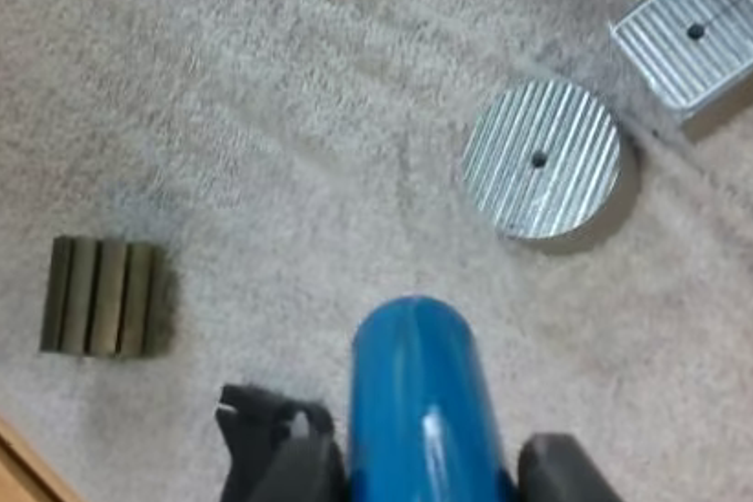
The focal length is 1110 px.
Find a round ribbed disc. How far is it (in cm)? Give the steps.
Pixel: (548, 162)
Endpoints: (488, 216), (602, 102)
Apparent span = √((602 - 488)² + (216 - 102)²) = 161 px
True span ≈ 4.8 cm
Distance from the camera = focal length · true span / apparent span = 1110 · 4.8 / 161 = 33.1 cm
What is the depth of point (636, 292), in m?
0.35
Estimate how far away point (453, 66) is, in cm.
38.7
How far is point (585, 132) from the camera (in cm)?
33.3
